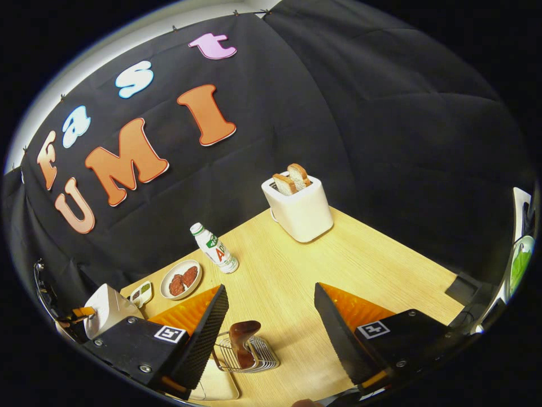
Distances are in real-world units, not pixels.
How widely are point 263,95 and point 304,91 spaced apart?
19.9cm

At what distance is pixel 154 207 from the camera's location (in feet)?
2.161

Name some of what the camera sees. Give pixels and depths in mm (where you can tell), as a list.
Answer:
- pale dish (220,385)
- small bottle (215,249): 441 mm
- wooden table (355,260): 330 mm
- wooden spoon (241,338)
- rice cooker (112,308)
- wire chopstick holder (259,357)

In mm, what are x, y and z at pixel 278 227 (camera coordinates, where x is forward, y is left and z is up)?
(586, -25, -89)

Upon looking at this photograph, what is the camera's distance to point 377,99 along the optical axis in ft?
1.599

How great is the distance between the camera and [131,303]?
42.4 centimetres

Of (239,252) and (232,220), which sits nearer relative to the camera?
(239,252)

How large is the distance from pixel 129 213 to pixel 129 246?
7.92 inches

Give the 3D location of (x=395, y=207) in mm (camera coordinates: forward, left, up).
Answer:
(686, -571, -18)

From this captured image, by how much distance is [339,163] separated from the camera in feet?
2.761

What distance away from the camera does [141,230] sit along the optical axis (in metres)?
0.666

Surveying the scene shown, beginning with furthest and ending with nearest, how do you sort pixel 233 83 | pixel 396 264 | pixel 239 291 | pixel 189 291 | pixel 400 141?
1. pixel 233 83
2. pixel 400 141
3. pixel 189 291
4. pixel 239 291
5. pixel 396 264

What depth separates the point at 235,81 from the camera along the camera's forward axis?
0.603 m

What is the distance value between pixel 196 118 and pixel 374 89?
713 millimetres

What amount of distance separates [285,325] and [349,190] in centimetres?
82.4

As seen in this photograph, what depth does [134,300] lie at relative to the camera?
1.653ft

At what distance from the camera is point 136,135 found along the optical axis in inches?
21.02

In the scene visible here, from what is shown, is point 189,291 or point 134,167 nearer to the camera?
point 189,291
